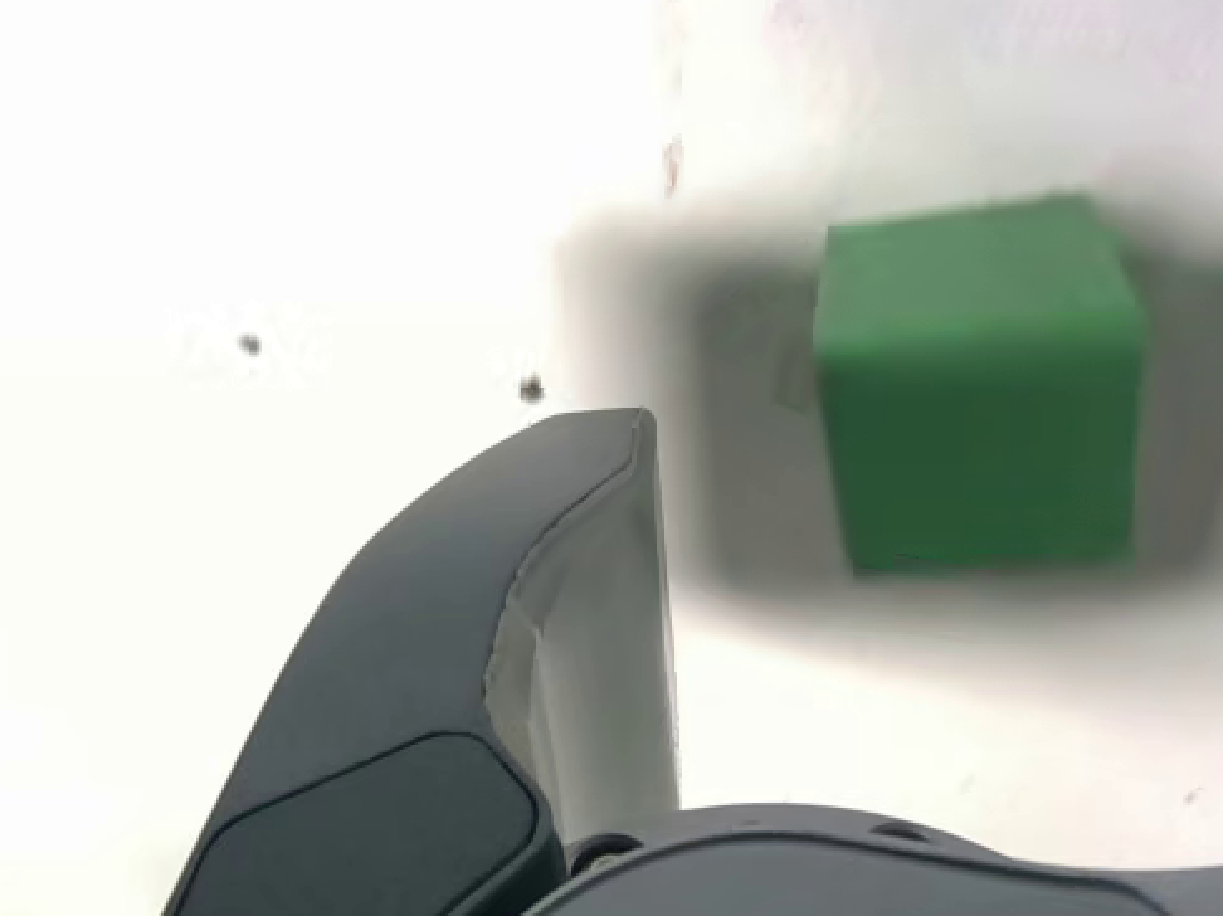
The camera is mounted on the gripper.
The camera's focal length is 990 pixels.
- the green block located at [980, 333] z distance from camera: 12.3 centimeters
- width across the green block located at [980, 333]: 3.9 centimeters
